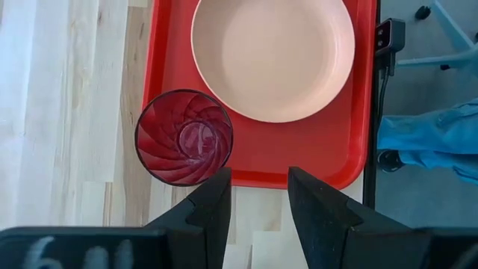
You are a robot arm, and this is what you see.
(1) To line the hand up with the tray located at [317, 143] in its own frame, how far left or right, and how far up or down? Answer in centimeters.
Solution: The in-plane displacement from the gripper axis to the tray located at [317, 143] amounts to 12 cm right and 9 cm down.
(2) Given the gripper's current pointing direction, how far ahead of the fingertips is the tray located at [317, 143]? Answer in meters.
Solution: Looks like 0.28 m.
